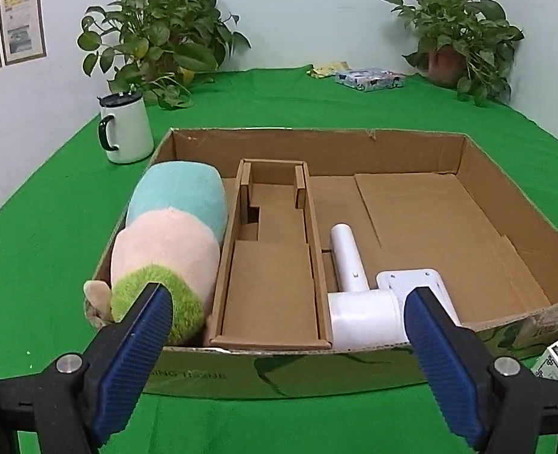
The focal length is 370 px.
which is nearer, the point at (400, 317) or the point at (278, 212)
the point at (400, 317)
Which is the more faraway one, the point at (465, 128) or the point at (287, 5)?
the point at (287, 5)
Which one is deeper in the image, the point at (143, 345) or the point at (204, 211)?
the point at (204, 211)
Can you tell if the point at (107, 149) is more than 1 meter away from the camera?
no
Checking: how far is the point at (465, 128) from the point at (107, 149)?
0.763 meters
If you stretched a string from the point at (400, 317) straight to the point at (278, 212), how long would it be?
0.190 meters
